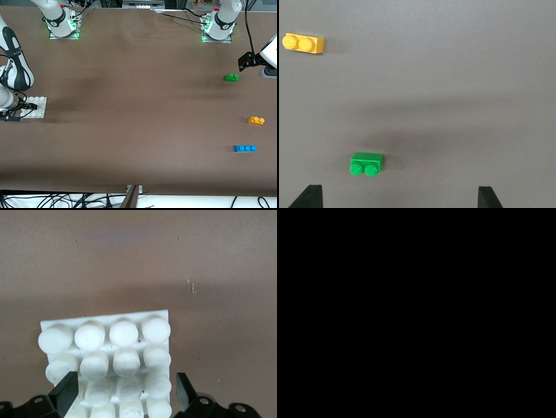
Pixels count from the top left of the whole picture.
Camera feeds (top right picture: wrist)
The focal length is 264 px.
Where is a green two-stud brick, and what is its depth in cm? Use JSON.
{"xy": [366, 165], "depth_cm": 55.3}
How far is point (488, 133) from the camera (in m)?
0.58
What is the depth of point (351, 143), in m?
0.59
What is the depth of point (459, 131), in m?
0.58
